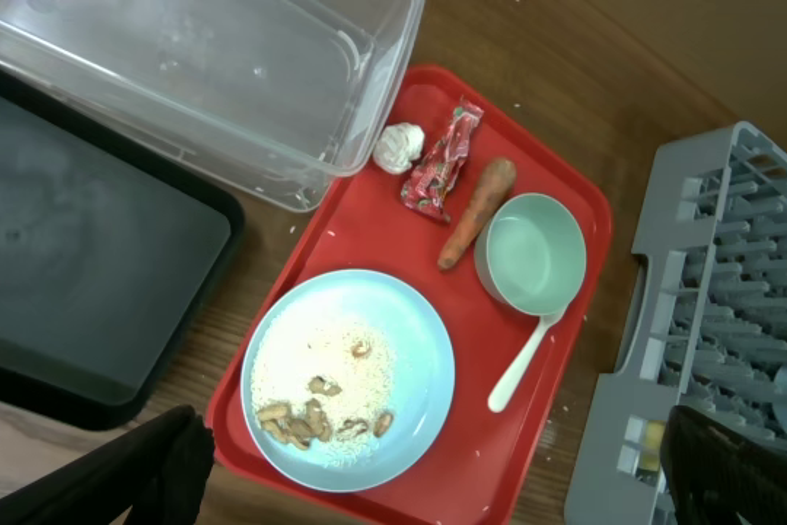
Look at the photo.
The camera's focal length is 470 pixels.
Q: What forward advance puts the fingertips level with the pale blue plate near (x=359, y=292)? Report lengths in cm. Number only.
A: 29.2
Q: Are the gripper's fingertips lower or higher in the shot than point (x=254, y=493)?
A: higher
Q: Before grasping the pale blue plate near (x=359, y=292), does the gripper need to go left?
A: yep
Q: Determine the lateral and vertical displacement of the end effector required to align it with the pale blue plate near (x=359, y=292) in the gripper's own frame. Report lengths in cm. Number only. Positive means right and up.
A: [-6.9, -13.4]
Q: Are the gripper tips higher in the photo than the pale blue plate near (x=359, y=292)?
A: nope
